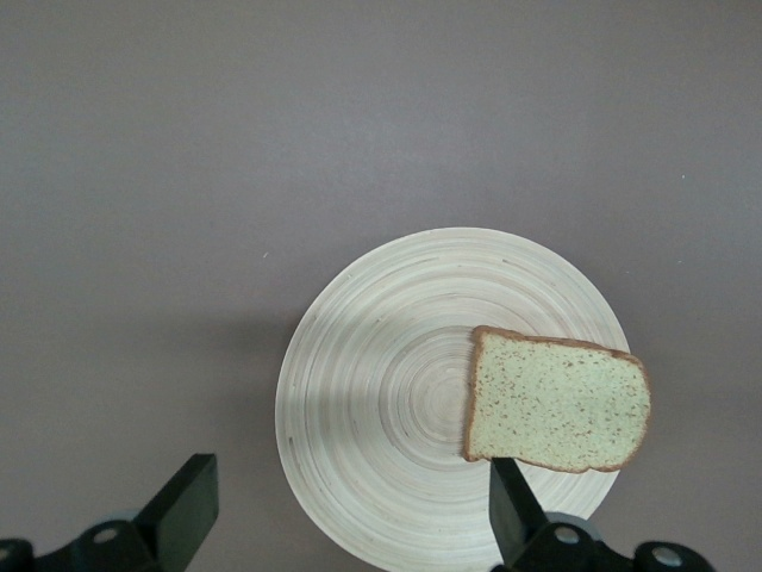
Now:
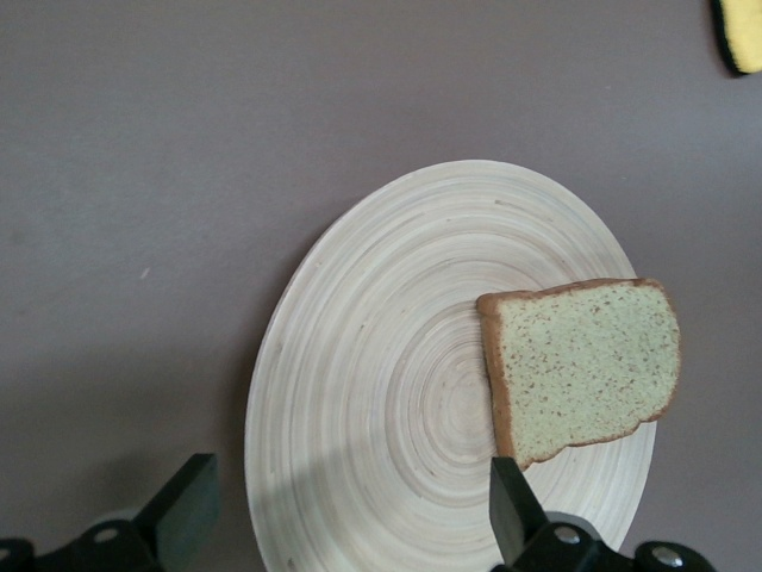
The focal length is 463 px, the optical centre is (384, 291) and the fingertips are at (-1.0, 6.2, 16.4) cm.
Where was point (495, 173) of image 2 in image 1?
[504, 240]
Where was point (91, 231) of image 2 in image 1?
[246, 225]
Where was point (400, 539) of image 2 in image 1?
[369, 464]
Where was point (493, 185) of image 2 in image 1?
[502, 248]
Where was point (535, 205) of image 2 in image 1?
[539, 270]
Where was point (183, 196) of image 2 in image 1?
[297, 215]
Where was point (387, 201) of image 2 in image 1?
[408, 245]
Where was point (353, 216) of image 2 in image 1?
[380, 250]
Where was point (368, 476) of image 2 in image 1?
[358, 415]
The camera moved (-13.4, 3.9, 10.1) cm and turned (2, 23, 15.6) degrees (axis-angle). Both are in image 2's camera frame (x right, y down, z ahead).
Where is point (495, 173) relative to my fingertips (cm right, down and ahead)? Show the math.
Match in image 1: (504, 240)
Lens distortion: small
Without the rotation = (504, 240) rotated by (-2, -23, -15.6) degrees = (302, 252)
Parallax in x = 302 - 495 = -193 px
Pixels from centre = 302 - 384 = -82 px
Depth = (focal length * move right - pixels from centre * move ahead) / parallax = (463 * (-13.4) - (-82) * 10.1) / (-193) = (-6204.2 - (-828.2)) / (-193) = -5376 / (-193) = 27.9 cm
Right of the camera = (x - centre x) * depth / focal length = (495 - 384) * 27.9 / 463 = 6.7 cm
Down from the camera = (y - centre y) * depth / focal length = (173 - 291) * 27.9 / 463 = -7.1 cm
From the fingertips = (right, down, depth) - fingertips = (6.7, -7.1, 27.9) - (-1.0, 6.2, 16.4) = (7.7, -13.3, 11.5) cm
Between the fingers? no
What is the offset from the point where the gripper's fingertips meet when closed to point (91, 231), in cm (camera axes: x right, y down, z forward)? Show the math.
Match in image 1: (246, 225)
Lens distortion: small
Without the rotation = (246, 225) rotated by (-2, -23, -15.6) degrees = (-11, 306)
Parallax in x = -11 - 91 = -102 px
Pixels from centre = -11 - 384 = -395 px
Depth = (focal length * move right - pixels from centre * move ahead) / parallax = (463 * (-13.4) - (-395) * 10.1) / (-102) = (-6204.2 - (-3989.5)) / (-102) = -2214.7 / (-102) = 21.7 cm
Right of the camera ≈ -13.9 cm
Down from the camera ≈ -2.8 cm
From the fingertips = (right, down, depth) - fingertips = (-13.9, -2.8, 21.7) - (-1.0, 6.2, 16.4) = (-12.9, -9.0, 5.3) cm
Between the fingers? no
